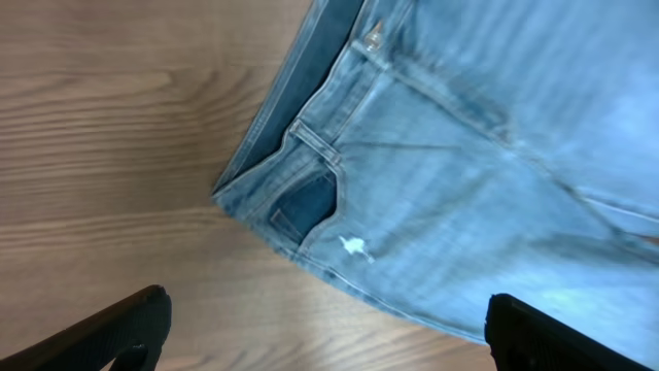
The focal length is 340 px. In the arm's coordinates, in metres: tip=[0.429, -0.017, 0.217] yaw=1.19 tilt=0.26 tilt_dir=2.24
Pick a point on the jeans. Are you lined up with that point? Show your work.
Jeans: pixel (447, 181)
Spot straight below the gripper: (297, 167)
Error right in the image ≈ 0.152 m
Error up in the image ≈ -0.018 m
Image right, in the arm's axes = (cos(yaw), sin(yaw)) = (cos(1.19), sin(1.19)) = (0.372, 0.928)
Image up, in the arm's axes = (-sin(yaw), cos(yaw)) = (-0.928, 0.372)
Move = error right · image right + error up · image up = 0.152 · (0.372, 0.928) + (-0.018) · (-0.928, 0.372) = (0.073, 0.134) m
Target = tip + move = (0.429, -0.017) + (0.073, 0.134) = (0.502, 0.117) m
Distance to move = √(0.073² + 0.134²) = 0.153 m
Lined up (within 0.02 m)? 0.153 ≥ 0.02, so no
